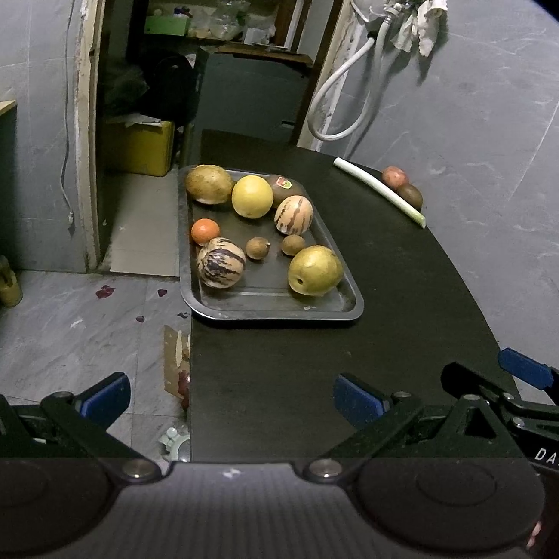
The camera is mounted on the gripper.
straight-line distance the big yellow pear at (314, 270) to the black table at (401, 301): 166 mm.
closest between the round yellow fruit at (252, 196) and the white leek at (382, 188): The round yellow fruit.
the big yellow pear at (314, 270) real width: 61 mm.
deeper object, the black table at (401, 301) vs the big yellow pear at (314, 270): The black table.
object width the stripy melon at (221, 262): 49 mm.
